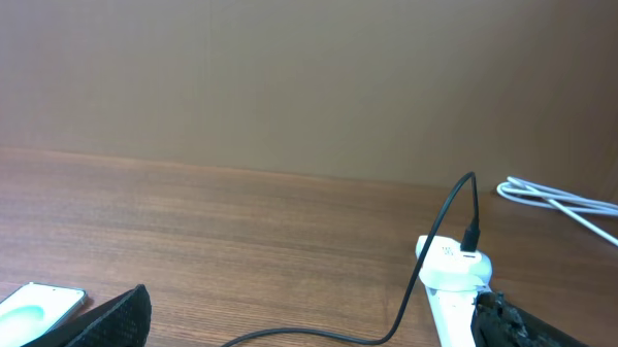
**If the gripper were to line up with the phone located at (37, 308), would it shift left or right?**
Left

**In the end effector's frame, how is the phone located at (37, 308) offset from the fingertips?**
25.6 cm to the left, 16.1 cm down, 15.8 cm forward

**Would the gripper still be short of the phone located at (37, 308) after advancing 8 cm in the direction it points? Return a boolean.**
True

